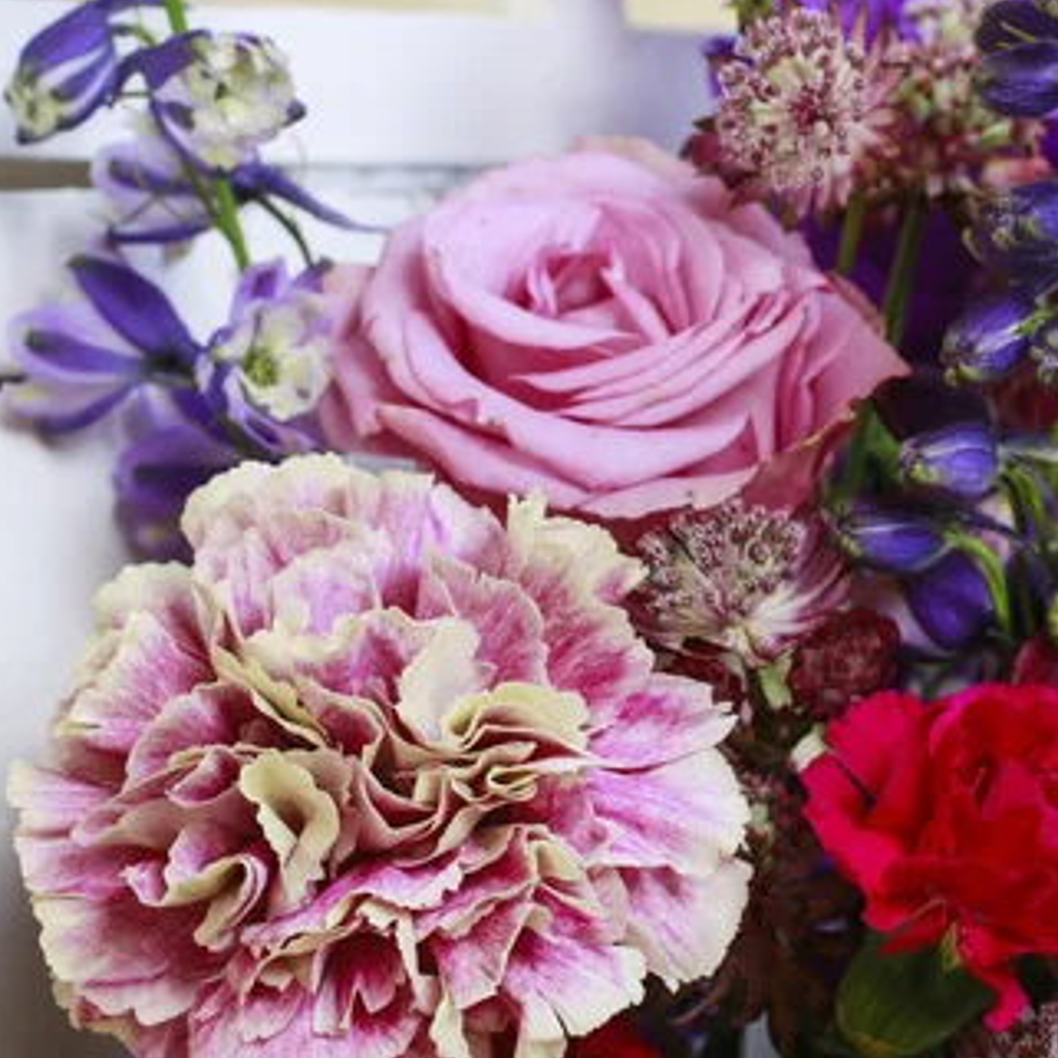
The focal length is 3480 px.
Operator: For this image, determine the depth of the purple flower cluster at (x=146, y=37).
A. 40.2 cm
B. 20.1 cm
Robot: A. 40.2 cm
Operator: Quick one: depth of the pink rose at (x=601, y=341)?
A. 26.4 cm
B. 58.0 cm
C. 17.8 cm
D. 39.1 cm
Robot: D. 39.1 cm
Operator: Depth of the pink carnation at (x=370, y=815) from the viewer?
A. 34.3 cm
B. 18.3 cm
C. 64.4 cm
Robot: A. 34.3 cm
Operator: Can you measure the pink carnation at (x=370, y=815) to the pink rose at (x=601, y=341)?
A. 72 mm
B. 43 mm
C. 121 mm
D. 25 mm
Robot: A. 72 mm
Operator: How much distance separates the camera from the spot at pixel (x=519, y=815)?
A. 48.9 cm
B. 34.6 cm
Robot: B. 34.6 cm
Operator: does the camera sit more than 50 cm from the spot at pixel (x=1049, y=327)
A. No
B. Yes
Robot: A. No
